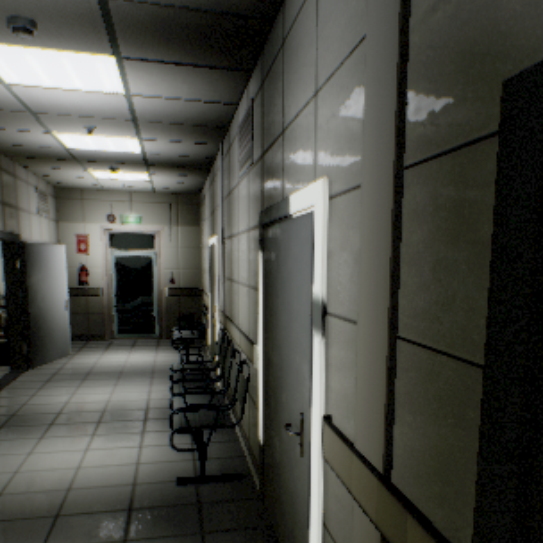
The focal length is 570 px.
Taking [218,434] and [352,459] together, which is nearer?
[352,459]

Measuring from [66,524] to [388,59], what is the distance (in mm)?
3692

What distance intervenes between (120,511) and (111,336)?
9690 millimetres

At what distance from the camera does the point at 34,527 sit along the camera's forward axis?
390 centimetres

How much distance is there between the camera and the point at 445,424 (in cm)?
135

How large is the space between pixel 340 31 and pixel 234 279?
164 inches

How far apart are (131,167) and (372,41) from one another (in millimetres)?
8358

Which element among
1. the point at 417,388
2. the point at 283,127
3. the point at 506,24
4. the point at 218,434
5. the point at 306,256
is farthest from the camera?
the point at 218,434

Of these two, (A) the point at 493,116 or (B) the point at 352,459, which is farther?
(B) the point at 352,459

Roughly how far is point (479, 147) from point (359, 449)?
1.11 metres

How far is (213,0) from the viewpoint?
11.7ft

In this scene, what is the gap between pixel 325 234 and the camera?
2.47m

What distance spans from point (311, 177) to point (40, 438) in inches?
181

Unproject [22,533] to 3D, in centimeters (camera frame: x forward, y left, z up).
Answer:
(382, 167, -179)

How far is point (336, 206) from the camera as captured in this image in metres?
2.38

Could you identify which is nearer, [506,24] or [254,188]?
[506,24]

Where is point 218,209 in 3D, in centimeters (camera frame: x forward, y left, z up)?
(843, 69, 80)

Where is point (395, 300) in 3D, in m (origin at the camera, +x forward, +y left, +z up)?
(1.68, -0.38, -0.10)

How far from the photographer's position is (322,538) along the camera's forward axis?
252 cm

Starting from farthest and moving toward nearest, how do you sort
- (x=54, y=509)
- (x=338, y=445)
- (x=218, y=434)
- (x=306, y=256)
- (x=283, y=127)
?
(x=218, y=434) → (x=54, y=509) → (x=283, y=127) → (x=306, y=256) → (x=338, y=445)

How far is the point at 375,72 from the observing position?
185 centimetres

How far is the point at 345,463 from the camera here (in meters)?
2.03

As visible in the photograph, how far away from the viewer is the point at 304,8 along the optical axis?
3008 millimetres
